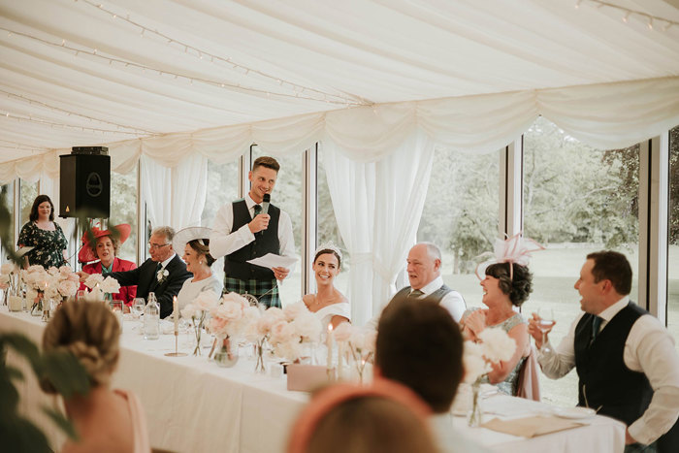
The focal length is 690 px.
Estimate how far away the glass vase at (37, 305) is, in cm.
519.5
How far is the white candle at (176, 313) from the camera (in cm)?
361.6
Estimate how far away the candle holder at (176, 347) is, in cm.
354.3
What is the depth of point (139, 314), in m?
4.594
